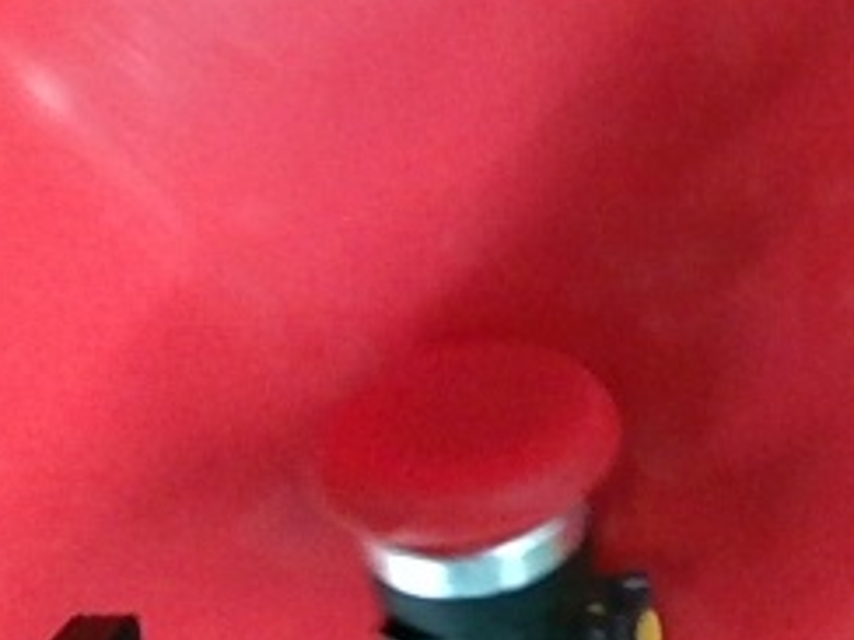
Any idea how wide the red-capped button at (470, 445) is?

38 mm

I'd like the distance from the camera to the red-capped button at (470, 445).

173 mm

